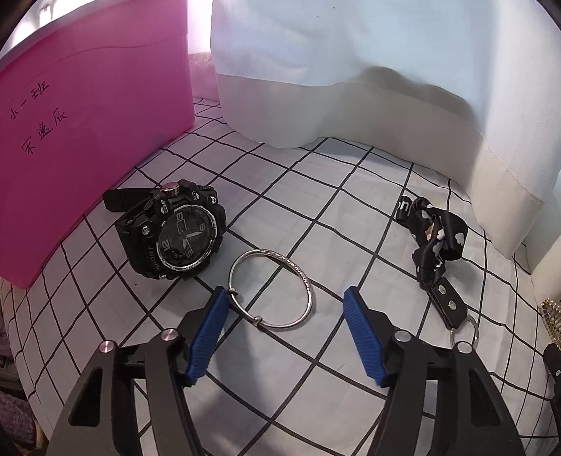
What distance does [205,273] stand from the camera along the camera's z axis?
0.133 metres

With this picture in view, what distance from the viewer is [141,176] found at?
0.648 feet

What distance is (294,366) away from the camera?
10.0 cm

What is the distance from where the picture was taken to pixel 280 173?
0.617 ft

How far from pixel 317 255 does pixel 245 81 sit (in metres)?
0.175

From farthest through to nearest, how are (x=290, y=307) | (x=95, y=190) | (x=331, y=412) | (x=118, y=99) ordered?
(x=95, y=190), (x=118, y=99), (x=290, y=307), (x=331, y=412)

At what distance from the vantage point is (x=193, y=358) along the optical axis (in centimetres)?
6.4

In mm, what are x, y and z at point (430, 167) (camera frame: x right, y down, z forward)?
(159, -65, 196)

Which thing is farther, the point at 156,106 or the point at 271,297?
the point at 156,106

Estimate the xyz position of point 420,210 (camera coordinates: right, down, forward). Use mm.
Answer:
(97, -13, 137)

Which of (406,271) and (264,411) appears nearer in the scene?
(264,411)

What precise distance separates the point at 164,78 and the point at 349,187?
21.1 centimetres

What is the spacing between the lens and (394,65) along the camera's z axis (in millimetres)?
155

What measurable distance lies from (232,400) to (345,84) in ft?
0.836

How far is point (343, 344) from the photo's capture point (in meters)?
0.106

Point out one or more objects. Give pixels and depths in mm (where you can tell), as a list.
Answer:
- silver bangle (273, 288)
- black sport watch (174, 229): 106 mm
- black lanyard keychain (436, 253): 114 mm
- pink plastic bin (75, 123)

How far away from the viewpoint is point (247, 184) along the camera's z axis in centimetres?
18.0

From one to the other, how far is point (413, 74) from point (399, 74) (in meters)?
0.015
